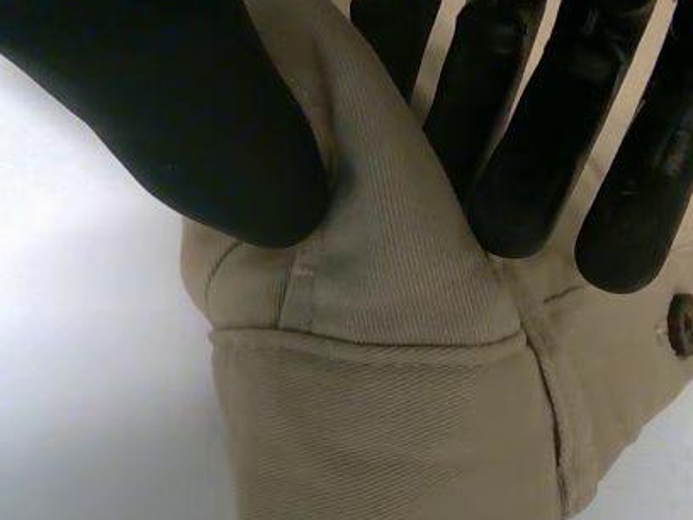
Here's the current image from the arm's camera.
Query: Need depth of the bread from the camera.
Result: I don't see any bread in this image.
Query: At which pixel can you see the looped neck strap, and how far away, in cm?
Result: This image doesn't seem to have a looped neck strap in it.
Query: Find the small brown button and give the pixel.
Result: 683,323
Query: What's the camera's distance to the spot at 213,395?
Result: It's about 16.3 centimeters away.
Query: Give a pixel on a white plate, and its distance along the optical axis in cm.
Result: This image doesn't seem to have a white plate in it.
